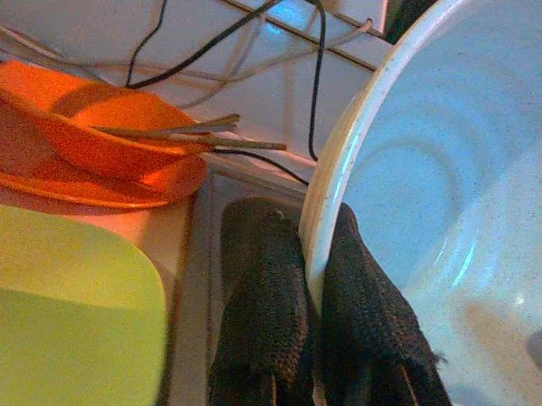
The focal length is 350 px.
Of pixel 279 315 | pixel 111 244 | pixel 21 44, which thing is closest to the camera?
pixel 279 315

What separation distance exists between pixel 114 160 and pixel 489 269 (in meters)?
0.276

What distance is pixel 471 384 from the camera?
142 millimetres

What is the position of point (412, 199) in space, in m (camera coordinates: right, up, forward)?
(0.055, 0.002, 0.137)

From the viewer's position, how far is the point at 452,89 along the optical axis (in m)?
0.117

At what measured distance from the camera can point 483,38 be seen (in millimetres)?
102

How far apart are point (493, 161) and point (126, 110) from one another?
14.82 inches

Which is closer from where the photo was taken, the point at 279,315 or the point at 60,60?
the point at 279,315

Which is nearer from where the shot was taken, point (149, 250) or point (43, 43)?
point (149, 250)

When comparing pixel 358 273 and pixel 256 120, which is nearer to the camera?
pixel 358 273

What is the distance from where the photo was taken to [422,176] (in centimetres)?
13.5

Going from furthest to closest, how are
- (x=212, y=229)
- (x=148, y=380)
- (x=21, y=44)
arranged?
(x=21, y=44) > (x=212, y=229) > (x=148, y=380)

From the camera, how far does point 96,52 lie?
1.427ft

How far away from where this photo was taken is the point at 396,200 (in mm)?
133

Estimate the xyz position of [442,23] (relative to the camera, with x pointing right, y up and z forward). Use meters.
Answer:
(0.034, 0.036, 0.069)

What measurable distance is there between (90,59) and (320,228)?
0.480 meters

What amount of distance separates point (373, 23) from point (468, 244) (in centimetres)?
39.0

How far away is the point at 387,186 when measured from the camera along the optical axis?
0.128m

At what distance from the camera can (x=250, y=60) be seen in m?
0.471

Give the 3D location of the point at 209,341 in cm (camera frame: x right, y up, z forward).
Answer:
(-3.8, -8.3, 20.7)

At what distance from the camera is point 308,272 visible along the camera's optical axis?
0.229 feet

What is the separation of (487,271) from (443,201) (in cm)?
4.2

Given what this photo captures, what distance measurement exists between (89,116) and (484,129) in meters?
0.374
